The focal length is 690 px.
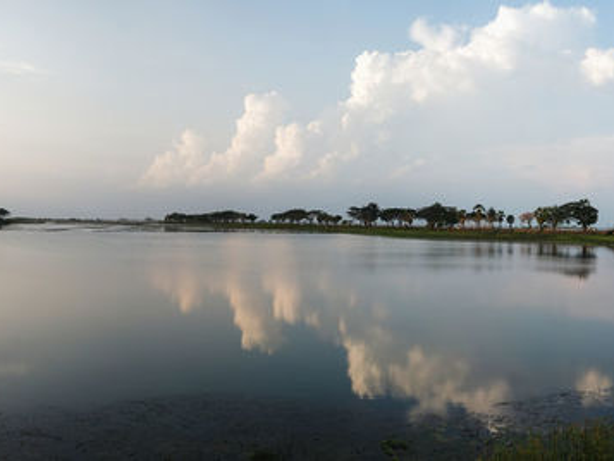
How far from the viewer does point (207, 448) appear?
474 inches

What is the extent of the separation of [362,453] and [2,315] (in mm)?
19724

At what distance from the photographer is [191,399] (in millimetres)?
15262

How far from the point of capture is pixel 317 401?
50.4ft

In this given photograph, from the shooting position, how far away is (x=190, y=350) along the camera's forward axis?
829 inches

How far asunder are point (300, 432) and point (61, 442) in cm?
436

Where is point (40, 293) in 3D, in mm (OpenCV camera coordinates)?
(-13611, 3168, 34503)

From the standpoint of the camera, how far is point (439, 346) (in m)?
22.5

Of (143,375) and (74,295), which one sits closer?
(143,375)

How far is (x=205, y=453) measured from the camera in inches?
463

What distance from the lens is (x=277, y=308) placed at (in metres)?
30.7

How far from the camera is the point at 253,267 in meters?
54.4

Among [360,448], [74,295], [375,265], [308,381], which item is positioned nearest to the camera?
[360,448]

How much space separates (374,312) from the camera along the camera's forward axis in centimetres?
3027

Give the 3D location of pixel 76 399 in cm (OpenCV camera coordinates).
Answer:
(-511, 373, 1500)

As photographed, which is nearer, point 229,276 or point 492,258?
point 229,276

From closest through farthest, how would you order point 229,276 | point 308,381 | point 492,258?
1. point 308,381
2. point 229,276
3. point 492,258

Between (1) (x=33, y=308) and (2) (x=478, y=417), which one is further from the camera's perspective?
(1) (x=33, y=308)

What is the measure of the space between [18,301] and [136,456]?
870 inches

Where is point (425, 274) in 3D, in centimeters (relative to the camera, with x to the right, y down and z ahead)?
(864, 320, 5089)

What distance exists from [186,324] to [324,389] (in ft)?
35.3

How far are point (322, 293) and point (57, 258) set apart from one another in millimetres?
33134

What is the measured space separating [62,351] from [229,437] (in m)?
9.54
